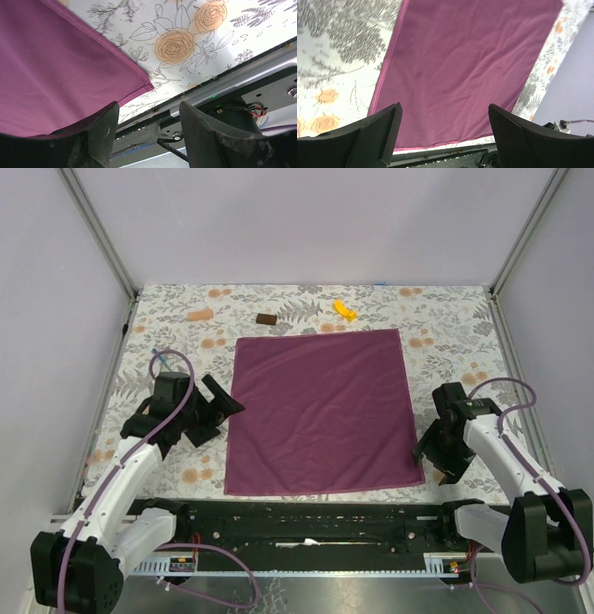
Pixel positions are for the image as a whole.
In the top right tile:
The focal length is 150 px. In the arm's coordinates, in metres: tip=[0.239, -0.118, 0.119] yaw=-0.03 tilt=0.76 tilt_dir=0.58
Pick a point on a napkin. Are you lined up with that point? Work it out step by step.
Napkin: pixel (465, 63)
Where the gripper would land, going straight down: (399, 71)
Error right in the image ≈ 0.136 m
Error up in the image ≈ -0.014 m (measured parallel to the ground, though from here the point appears above the landing spot)
Image right, in the arm's axes = (cos(yaw), sin(yaw)) = (cos(-0.03), sin(-0.03)) = (1.000, -0.030)
Image up, in the arm's axes = (-sin(yaw), cos(yaw)) = (0.030, 1.000)
Move = error right · image right + error up · image up = 0.136 · (1.000, -0.030) + (-0.014) · (0.030, 1.000) = (0.136, -0.018) m
Goal = tip + move = (0.239, -0.118) + (0.136, -0.018) = (0.375, -0.136) m
Distance to move = √(0.136² + (-0.018)²) = 0.137 m
Lined up (within 0.02 m)? 0.137 ≥ 0.02, so no
